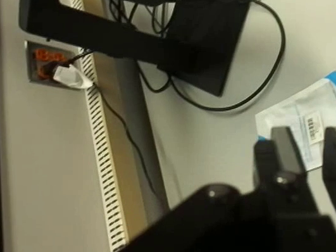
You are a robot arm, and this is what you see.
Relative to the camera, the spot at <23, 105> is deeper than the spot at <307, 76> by 31.6 cm.
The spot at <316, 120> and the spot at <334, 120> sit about 3.6 cm from each other.
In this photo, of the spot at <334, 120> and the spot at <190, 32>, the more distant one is the spot at <190, 32>.
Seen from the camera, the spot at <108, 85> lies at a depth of 115.7 cm.
